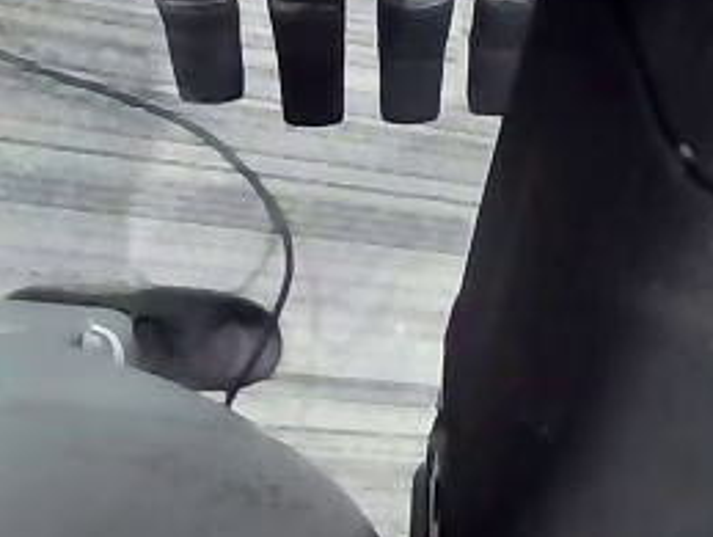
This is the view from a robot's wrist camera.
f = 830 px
1. need distance the surface at (205, 381) to the surface at (664, 491)
~57.7 centimeters
2. Would the surface at (128, 502) be more than 4.8 centimeters from the camera in this shot? (yes/no)
yes
3. what depth is the surface at (510, 196) at
~5.9 centimeters
4. Estimate the distance that separates the surface at (59, 494) and the surface at (458, 428).
~5.9 centimeters
5. How much more distant from the viewpoint is the surface at (408, 246) than the surface at (59, 494)?
~53.8 centimeters
